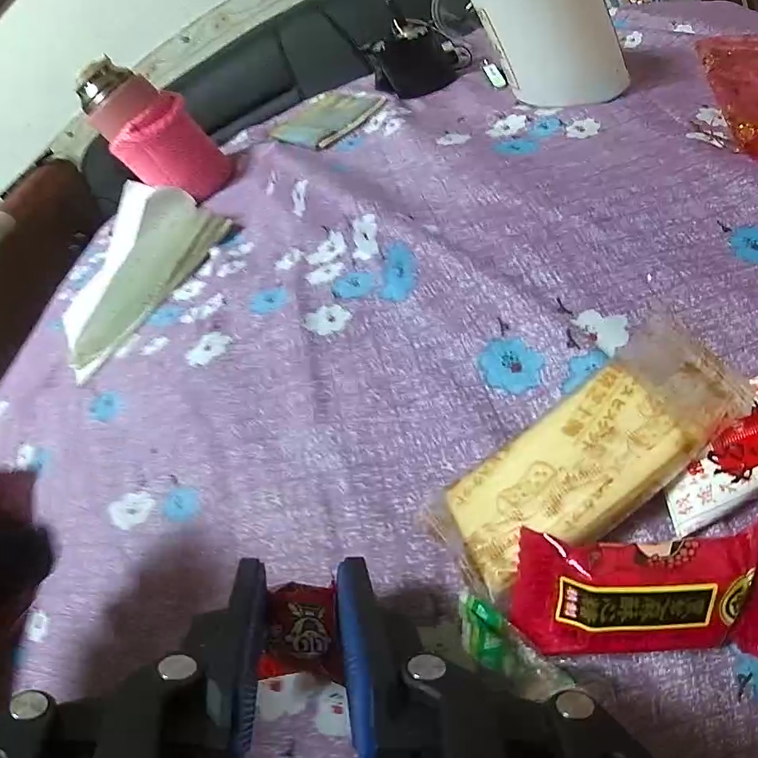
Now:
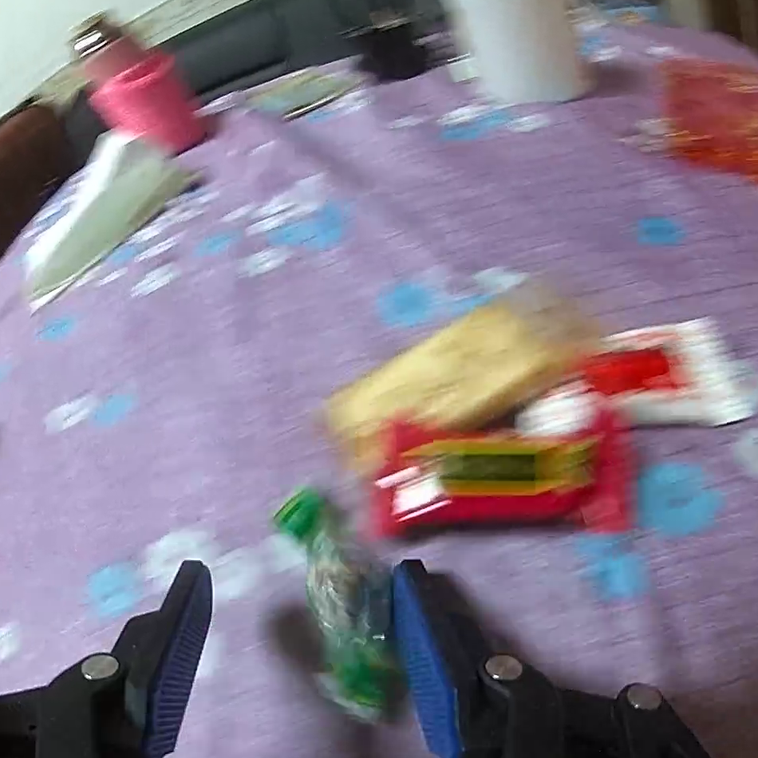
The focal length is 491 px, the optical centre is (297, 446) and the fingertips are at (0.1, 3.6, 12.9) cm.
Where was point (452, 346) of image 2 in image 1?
[583, 422]
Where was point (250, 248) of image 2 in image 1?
[311, 303]
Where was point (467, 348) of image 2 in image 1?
[602, 423]
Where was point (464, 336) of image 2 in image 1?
[595, 407]
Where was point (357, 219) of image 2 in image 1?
[426, 260]
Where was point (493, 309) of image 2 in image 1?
[620, 370]
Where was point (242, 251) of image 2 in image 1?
[302, 308]
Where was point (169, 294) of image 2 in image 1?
[227, 363]
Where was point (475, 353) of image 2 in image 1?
[612, 429]
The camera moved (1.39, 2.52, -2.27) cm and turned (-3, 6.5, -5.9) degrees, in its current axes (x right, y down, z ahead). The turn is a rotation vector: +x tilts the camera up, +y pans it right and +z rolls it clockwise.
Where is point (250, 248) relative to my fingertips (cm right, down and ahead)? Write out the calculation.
Match in image 1: (311, 303)
Lens distortion: too large to triangulate
Depth by eye: about 24.0 cm
Right of the camera: about -2.4 cm
Down from the camera: about -10.3 cm
Offset = (right, down, depth) - fingertips = (-2.4, -10.3, 24.0) - (0.1, 3.6, 12.9) = (-2.5, -13.9, 11.1) cm
Between the fingers? no
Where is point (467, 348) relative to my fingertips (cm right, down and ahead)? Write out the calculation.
Match in image 1: (602, 423)
Lens distortion: too large to triangulate
Depth by eye: about 13.8 cm
Right of the camera: about 5.1 cm
Down from the camera: about -2.9 cm
Offset = (right, down, depth) - fingertips = (5.1, -2.9, 13.8) - (0.1, 3.6, 12.9) = (5.0, -6.5, 0.9) cm
Between the fingers? no
